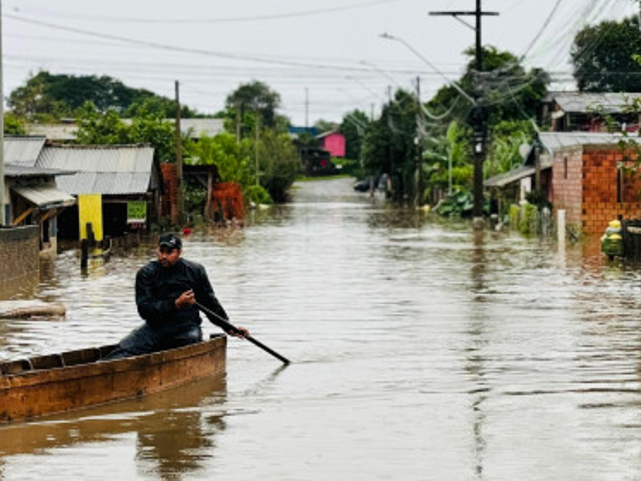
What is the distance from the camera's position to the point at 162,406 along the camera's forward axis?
15625 millimetres

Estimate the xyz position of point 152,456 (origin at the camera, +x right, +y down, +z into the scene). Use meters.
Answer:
(-1.37, 1.76, 12.99)

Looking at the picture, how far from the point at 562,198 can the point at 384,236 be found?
6571mm

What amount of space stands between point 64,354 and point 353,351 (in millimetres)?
5476

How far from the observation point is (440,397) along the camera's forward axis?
16589mm

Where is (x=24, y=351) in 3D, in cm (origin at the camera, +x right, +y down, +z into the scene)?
(-387, 145, 2081)

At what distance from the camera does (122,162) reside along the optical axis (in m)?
59.1

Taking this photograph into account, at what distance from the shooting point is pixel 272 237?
56605 mm

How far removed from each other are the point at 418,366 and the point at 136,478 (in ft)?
25.2

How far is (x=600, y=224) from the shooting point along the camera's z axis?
53385mm

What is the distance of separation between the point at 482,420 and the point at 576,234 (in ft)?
126

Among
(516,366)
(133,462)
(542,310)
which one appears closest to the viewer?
(133,462)

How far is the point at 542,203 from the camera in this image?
62.2 meters

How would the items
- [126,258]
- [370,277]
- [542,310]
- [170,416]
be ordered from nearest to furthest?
1. [170,416]
2. [542,310]
3. [370,277]
4. [126,258]

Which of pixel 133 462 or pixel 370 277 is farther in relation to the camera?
pixel 370 277

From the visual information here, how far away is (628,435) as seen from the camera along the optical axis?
1399cm

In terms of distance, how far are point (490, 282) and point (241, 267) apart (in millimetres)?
7932

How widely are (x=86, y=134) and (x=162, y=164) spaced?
3673mm

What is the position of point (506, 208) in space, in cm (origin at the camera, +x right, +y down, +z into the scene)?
(816, -140, 7032)

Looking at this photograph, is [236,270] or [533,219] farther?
[533,219]

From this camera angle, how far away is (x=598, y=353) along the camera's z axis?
2053cm

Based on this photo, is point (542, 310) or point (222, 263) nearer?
point (542, 310)

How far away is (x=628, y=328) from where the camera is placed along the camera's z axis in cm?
2355
